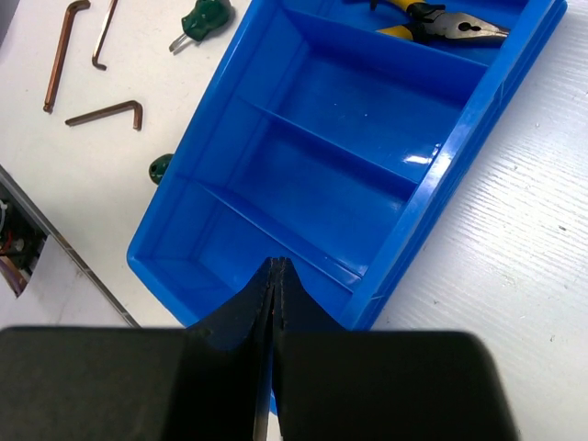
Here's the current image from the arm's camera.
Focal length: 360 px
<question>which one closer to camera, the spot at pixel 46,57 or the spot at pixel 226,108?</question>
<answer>The spot at pixel 226,108</answer>
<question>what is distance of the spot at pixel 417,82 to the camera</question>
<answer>28.7 centimeters</answer>
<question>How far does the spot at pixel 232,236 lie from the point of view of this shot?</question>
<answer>36.0 centimeters</answer>
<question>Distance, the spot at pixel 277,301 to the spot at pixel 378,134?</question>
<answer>24.0 centimeters</answer>
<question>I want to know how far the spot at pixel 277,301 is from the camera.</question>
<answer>9.8 centimeters</answer>
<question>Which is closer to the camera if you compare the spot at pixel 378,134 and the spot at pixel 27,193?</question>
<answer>The spot at pixel 378,134</answer>
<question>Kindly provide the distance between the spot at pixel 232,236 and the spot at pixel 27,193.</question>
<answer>42.1 centimeters</answer>
